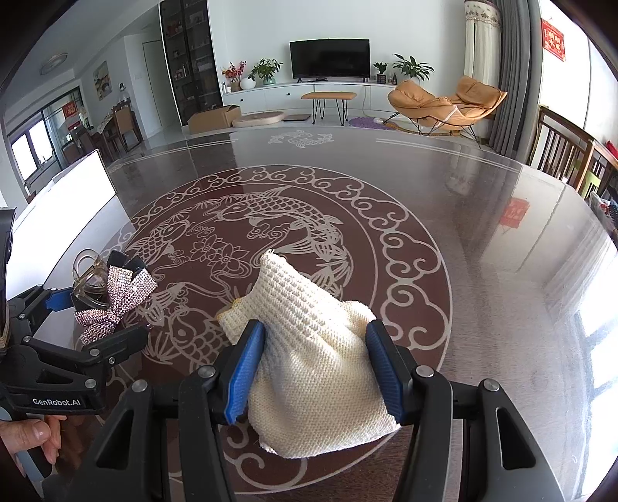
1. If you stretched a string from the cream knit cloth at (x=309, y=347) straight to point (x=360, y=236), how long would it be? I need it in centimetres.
11.7 cm
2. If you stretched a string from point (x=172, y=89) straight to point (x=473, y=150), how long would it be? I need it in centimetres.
377.4 cm
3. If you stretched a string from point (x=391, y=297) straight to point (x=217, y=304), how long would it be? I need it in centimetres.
12.2 cm
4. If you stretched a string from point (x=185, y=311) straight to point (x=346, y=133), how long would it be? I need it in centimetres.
38.5 cm
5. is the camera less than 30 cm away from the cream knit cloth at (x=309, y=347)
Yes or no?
yes
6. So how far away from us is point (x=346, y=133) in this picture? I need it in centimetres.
38.0 cm
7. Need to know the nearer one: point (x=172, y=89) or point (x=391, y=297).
point (x=391, y=297)
